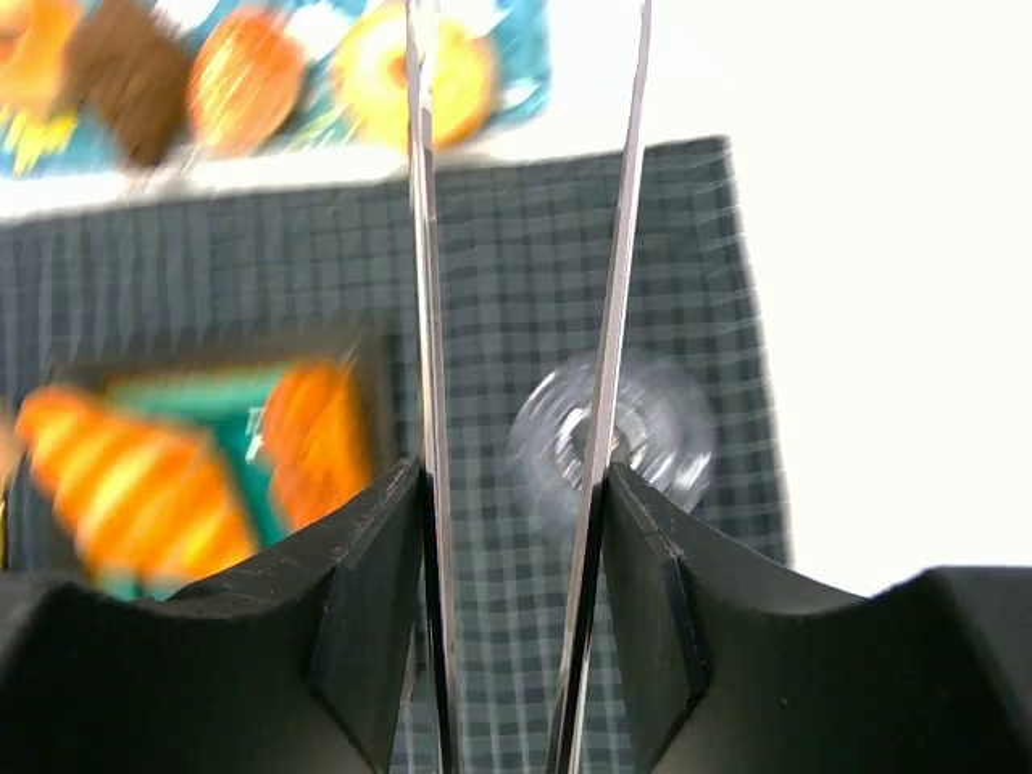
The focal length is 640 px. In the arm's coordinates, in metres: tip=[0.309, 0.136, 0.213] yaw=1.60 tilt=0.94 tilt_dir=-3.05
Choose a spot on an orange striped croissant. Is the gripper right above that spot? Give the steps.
Orange striped croissant: pixel (145, 499)
Where the gripper would land: (548, 452)
Offset right in the image ≈ -0.201 m
Offset up in the image ≈ -0.022 m
Image right, in the arm's axes = (cos(yaw), sin(yaw)) = (cos(1.60), sin(1.60)) = (-0.029, 1.000)
Image up, in the arm's axes = (-sin(yaw), cos(yaw)) = (-1.000, -0.029)
Move = offset right × image right + offset up × image up = -0.201 × (-0.029, 1.000) + (-0.022) × (-1.000, -0.029) = (0.028, -0.200) m
New position = tip + move = (0.309, 0.136) + (0.028, -0.200) = (0.337, -0.064) m
Distance to move = √(0.028² + (-0.200)²) = 0.202 m
Lined up (within 0.02 m)? 0.202 ≥ 0.02, so no
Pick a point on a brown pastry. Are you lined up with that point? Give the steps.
Brown pastry: pixel (126, 71)
Where the gripper would land: (548, 452)
Offset right in the image ≈ -0.229 m
Offset up in the image ≈ 0.210 m
Image right, in the arm's axes = (cos(yaw), sin(yaw)) = (cos(1.60), sin(1.60)) = (-0.029, 1.000)
Image up, in the arm's axes = (-sin(yaw), cos(yaw)) = (-1.000, -0.029)
Move = offset right × image right + offset up × image up = -0.229 × (-0.029, 1.000) + 0.210 × (-1.000, -0.029) = (-0.203, -0.235) m
New position = tip + move = (0.309, 0.136) + (-0.203, -0.235) = (0.106, -0.099) m
Distance to move = √((-0.203)² + (-0.235)²) = 0.311 m
Lined up (within 0.02 m)? 0.311 ≥ 0.02, so no
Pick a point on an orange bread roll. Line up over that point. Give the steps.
Orange bread roll: pixel (249, 68)
Where the gripper would land: (548, 452)
Offset right in the image ≈ -0.160 m
Offset up in the image ≈ 0.210 m
Image right, in the arm's axes = (cos(yaw), sin(yaw)) = (cos(1.60), sin(1.60)) = (-0.029, 1.000)
Image up, in the arm's axes = (-sin(yaw), cos(yaw)) = (-1.000, -0.029)
Move = offset right × image right + offset up × image up = -0.160 × (-0.029, 1.000) + 0.210 × (-1.000, -0.029) = (-0.205, -0.166) m
New position = tip + move = (0.309, 0.136) + (-0.205, -0.166) = (0.104, -0.030) m
Distance to move = √((-0.205)² + (-0.166)²) = 0.264 m
Lined up to begin with (within 0.02 m)? 0.264 ≥ 0.02, so no
